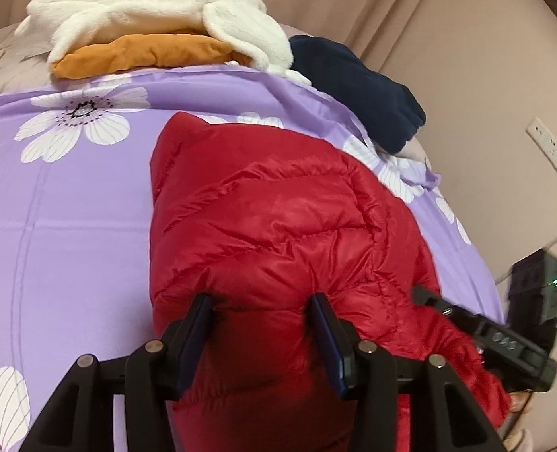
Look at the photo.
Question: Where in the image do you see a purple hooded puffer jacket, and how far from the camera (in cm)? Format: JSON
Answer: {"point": null, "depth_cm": null}

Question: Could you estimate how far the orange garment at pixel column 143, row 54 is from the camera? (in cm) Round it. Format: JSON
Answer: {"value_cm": 26}

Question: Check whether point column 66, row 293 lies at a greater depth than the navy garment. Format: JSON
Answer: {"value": false}

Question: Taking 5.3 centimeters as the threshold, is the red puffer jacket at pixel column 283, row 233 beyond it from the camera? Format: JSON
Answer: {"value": true}

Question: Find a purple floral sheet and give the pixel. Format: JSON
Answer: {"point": [64, 225]}

